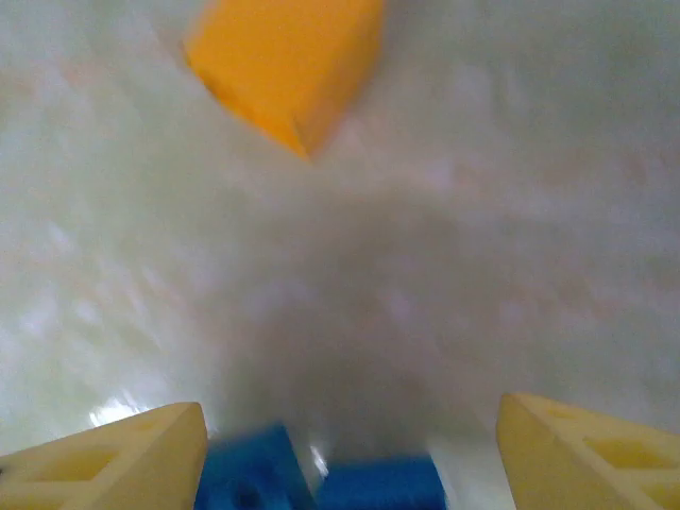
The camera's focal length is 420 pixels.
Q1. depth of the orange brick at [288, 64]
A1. Somewhere near 0.091 m.

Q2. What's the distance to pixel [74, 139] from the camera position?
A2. About 0.125 m from the camera.

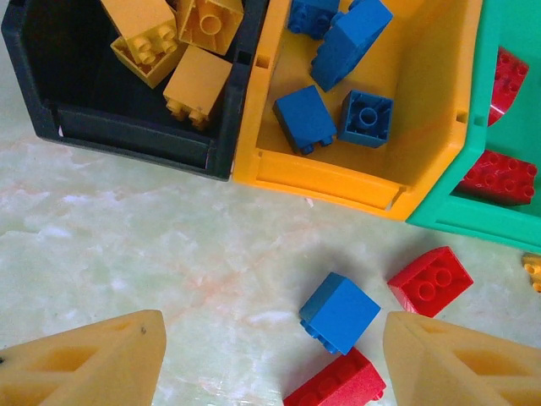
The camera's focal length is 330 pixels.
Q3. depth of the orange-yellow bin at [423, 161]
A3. Somewhere near 0.199 m.

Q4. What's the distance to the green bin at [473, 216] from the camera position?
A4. About 0.217 m from the camera.

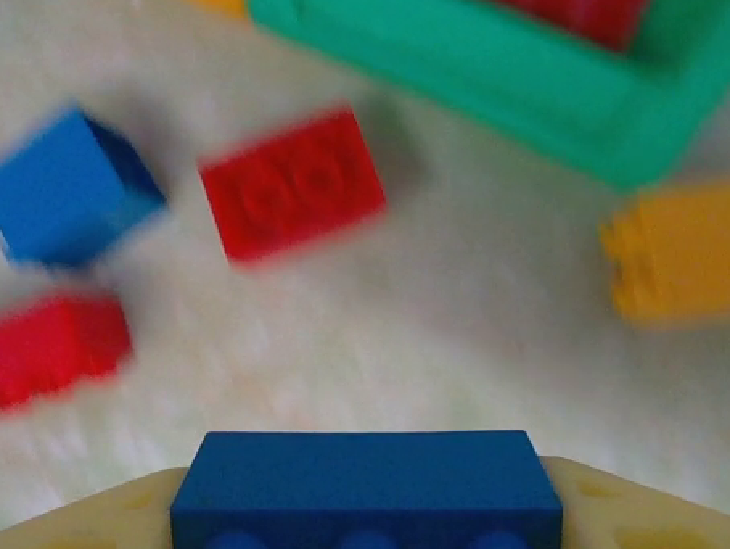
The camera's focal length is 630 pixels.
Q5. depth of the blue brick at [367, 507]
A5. Somewhere near 0.075 m.

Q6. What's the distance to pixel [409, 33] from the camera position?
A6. About 0.159 m from the camera.

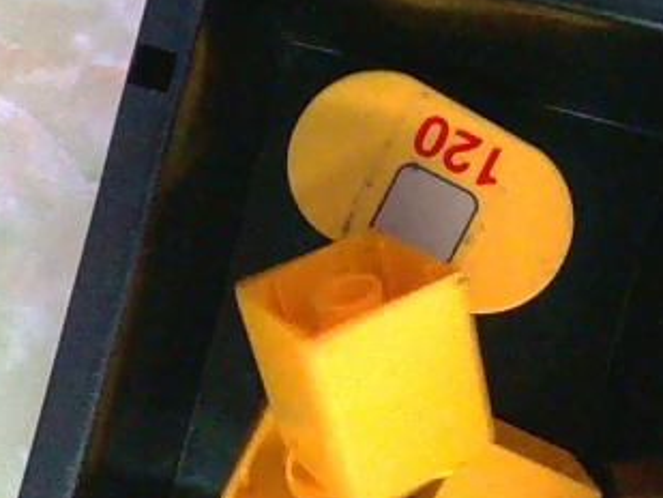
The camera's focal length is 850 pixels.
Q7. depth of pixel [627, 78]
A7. Somewhere near 0.164 m.

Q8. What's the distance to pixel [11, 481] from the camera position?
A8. About 0.222 m from the camera.

